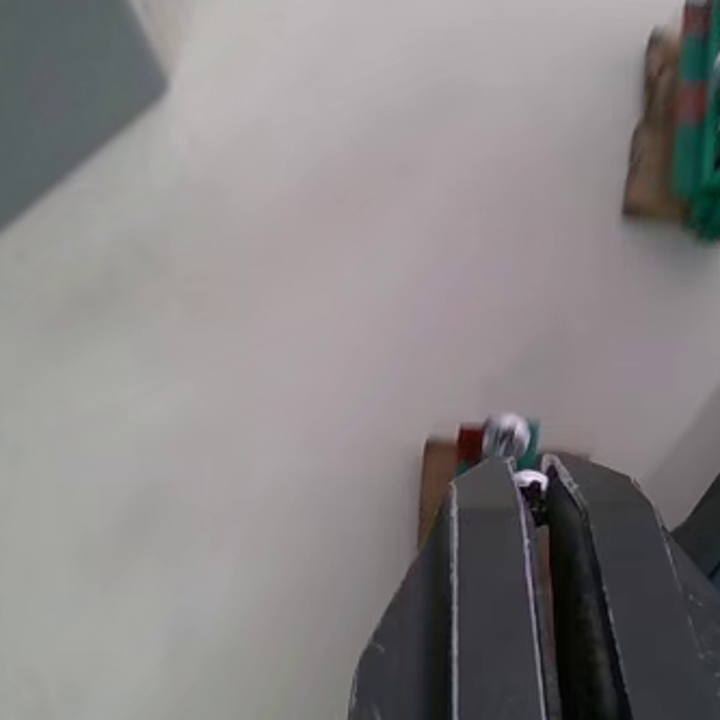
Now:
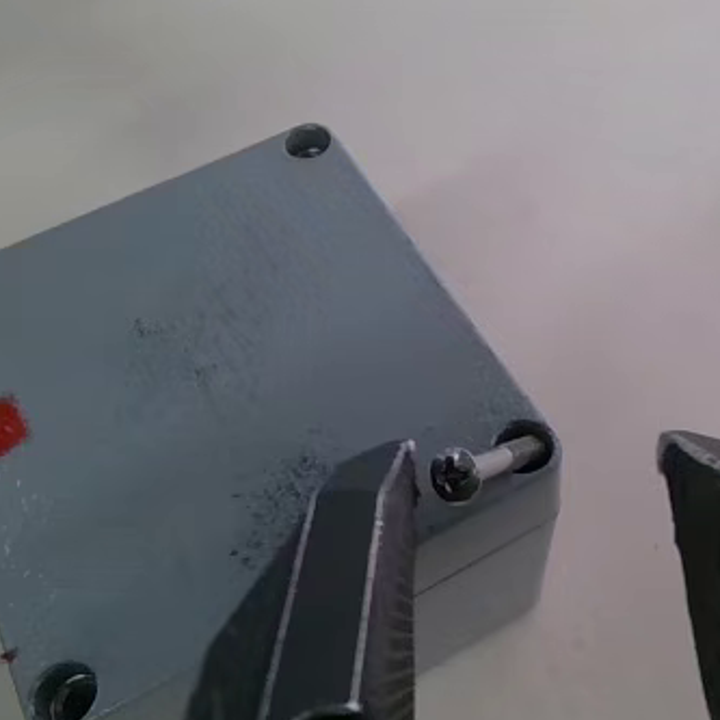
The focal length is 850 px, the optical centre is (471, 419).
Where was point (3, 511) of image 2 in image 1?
out of view
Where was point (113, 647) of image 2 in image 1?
out of view
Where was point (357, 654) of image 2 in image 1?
on the gripper
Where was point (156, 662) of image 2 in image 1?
out of view
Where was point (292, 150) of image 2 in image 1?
out of view
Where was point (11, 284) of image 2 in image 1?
out of view
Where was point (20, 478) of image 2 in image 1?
out of view
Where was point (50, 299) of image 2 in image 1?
out of view
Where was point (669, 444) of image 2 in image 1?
on the gripper
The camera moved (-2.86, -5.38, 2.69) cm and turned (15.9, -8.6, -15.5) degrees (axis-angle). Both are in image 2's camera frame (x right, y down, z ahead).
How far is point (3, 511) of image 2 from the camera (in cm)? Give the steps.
In image 1: out of view, so can't triangulate
Estimated depth ≈ 11.2 cm
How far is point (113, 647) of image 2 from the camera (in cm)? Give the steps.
In image 1: out of view, so can't triangulate
Estimated depth ≈ 10.3 cm
